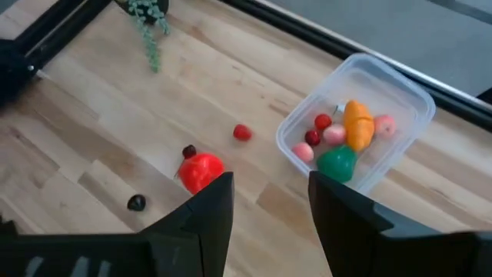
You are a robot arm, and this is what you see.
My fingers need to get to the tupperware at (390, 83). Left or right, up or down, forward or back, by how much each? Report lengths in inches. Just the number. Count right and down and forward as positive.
[6.6, -0.4, 8.8]
